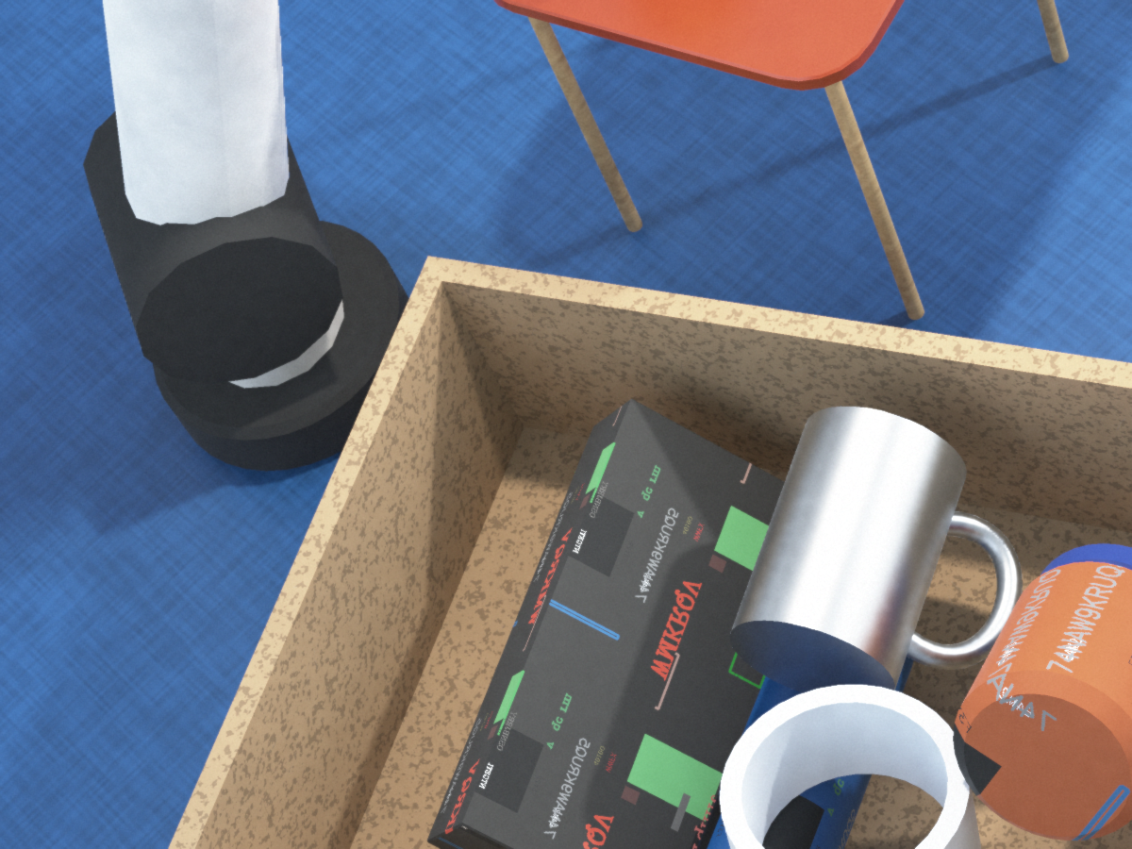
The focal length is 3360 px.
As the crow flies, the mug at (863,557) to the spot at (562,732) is 0.5 ft.
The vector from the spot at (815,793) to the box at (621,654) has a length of 0.3 ft.
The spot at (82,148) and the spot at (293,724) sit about 1.4 ft from each other.
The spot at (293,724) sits 4.4 ft from the camera.
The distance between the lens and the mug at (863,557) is 4.2 ft.
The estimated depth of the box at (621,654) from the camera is 4.4 ft.
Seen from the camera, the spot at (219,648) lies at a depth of 4.9 ft.
